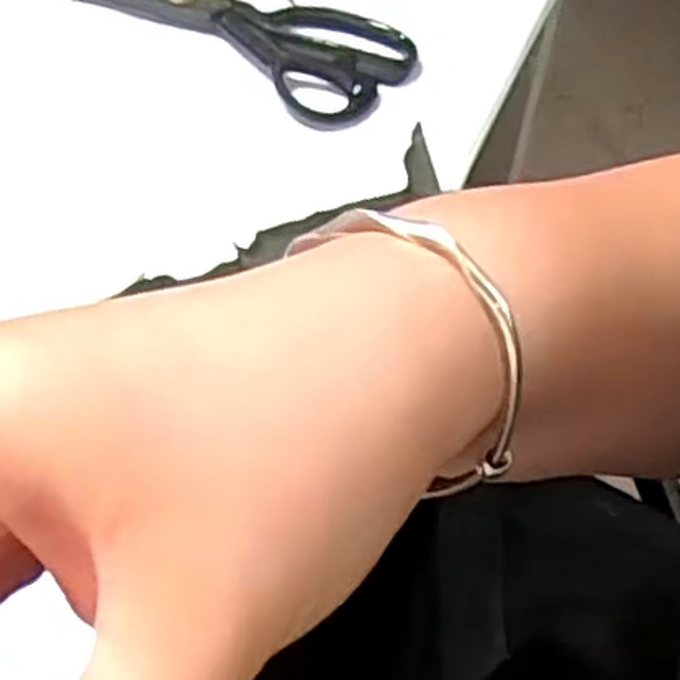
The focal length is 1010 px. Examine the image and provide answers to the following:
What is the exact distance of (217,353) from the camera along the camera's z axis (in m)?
0.161

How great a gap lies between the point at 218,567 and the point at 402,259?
7.1 cm

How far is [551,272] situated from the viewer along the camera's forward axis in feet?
0.705

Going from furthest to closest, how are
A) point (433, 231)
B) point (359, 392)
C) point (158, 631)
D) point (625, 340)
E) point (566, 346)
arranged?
point (625, 340), point (566, 346), point (433, 231), point (359, 392), point (158, 631)

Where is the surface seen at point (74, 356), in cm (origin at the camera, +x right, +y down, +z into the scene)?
(-4.1, 0.3, 15.5)

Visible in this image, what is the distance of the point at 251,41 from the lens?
0.545 metres

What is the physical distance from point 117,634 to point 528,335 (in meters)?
0.106

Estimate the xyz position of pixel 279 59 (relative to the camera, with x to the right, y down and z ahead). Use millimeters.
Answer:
(-32, -149, 538)

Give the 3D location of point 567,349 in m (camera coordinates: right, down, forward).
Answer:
(0.050, 0.002, 0.222)

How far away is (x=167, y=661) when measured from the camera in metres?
0.149

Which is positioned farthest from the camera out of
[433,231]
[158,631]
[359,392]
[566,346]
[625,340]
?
[625,340]

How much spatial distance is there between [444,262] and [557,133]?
4.766 ft

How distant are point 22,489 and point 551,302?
116 millimetres

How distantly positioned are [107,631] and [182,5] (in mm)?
475

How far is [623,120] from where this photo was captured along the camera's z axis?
1628 millimetres

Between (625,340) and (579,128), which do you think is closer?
(625,340)

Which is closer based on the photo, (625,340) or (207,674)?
(207,674)

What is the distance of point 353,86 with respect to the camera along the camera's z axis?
20.68 inches

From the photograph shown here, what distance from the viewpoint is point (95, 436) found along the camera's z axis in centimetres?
15.0

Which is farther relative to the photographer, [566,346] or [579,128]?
[579,128]

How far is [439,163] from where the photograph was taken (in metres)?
1.076

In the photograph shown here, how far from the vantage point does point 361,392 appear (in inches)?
6.73
